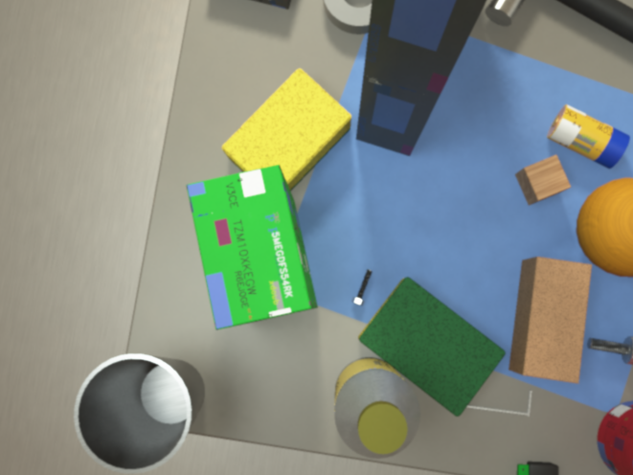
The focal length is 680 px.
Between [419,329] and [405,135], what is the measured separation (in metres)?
0.161

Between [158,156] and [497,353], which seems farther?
[158,156]

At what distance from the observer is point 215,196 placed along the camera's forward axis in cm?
44.7

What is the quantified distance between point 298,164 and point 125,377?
223mm

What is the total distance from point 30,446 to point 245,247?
99.7 cm

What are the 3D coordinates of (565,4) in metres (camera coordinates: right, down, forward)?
(0.226, -0.212, 0.609)

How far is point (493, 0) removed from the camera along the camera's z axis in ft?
1.973

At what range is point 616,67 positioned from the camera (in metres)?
0.613

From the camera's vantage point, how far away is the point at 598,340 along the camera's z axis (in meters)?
0.575

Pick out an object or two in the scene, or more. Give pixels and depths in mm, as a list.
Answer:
- hex key (507, 411): 583 mm
- box (251, 247): 443 mm
- bolt (362, 288): 593 mm
- bottle (374, 409): 413 mm

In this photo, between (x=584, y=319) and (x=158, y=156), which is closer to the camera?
(x=584, y=319)

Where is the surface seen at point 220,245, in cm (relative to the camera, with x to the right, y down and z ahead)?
(-6.2, 0.5, 44.4)

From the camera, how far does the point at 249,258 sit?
1.452 feet

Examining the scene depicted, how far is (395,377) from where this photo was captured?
466 millimetres

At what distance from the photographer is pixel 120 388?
1.797 ft

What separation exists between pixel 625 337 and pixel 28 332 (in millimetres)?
1049

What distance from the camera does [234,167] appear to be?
2.015 feet
